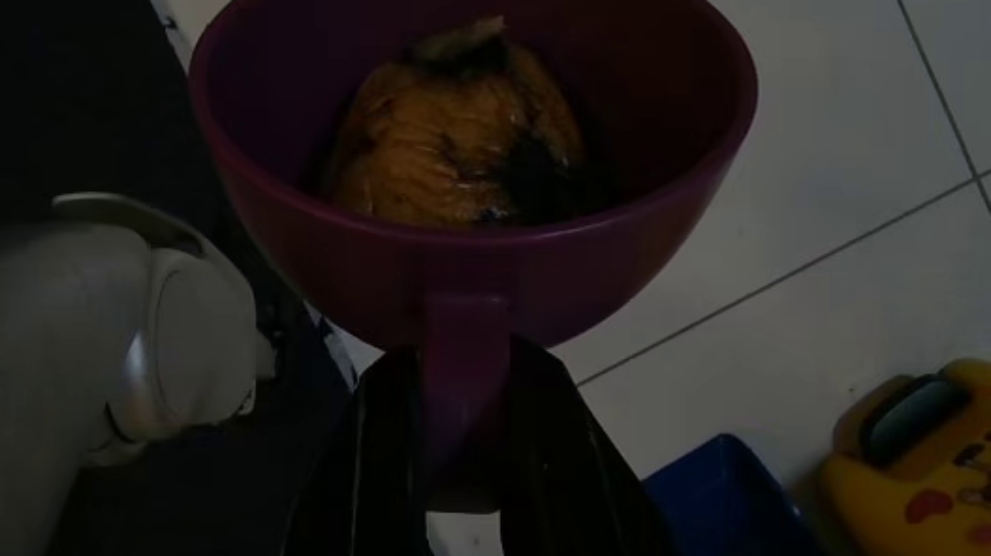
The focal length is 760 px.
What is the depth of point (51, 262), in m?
0.221
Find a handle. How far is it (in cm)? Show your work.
Location: (467, 327)
Edges: (457, 509), (468, 295)
Apparent size = sqrt((468 - 457)^2 + (509 - 295)^2) = 214 px
Real size ≈ 2.6 cm
Depth = focal length * real size / apparent size = 760 * 2.6 / 214 = 9.2 cm
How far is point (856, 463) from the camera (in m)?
0.674
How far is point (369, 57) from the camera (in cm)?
16.3
